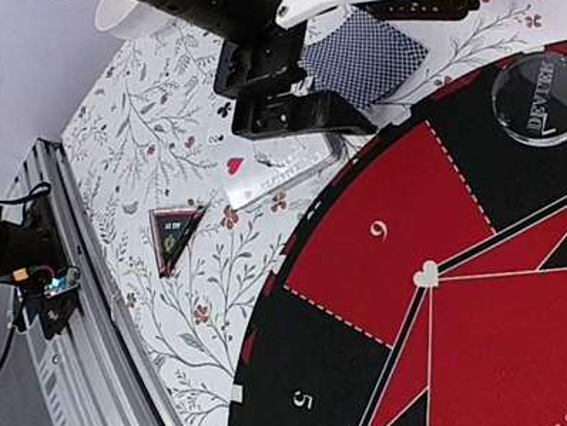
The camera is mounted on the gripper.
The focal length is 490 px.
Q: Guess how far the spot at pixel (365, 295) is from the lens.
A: Approx. 28.3 centimeters
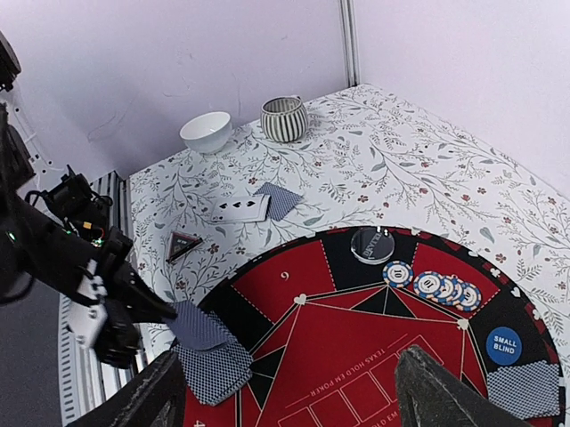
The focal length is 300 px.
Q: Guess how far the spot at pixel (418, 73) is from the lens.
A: Approx. 62.4 centimeters
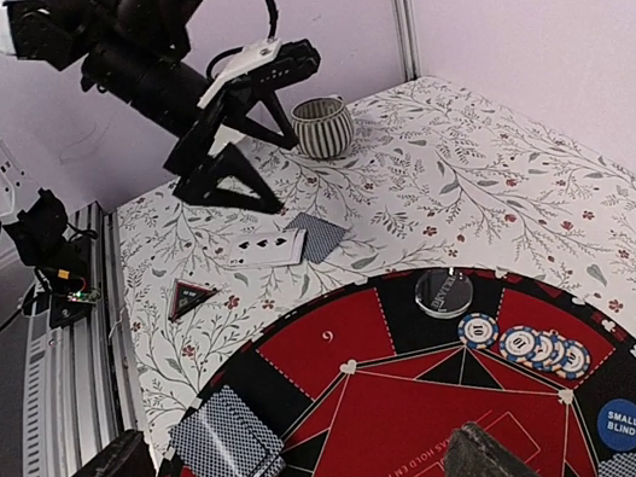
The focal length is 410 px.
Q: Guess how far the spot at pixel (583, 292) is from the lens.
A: Approx. 36.8 centimeters
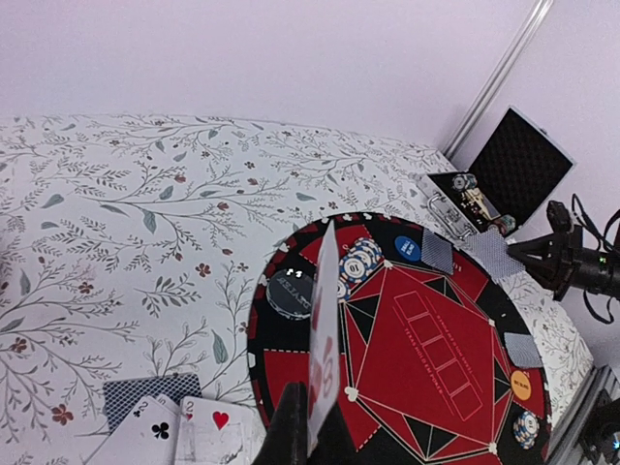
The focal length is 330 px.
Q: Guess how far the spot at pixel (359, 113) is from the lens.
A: Approx. 69.2 centimeters
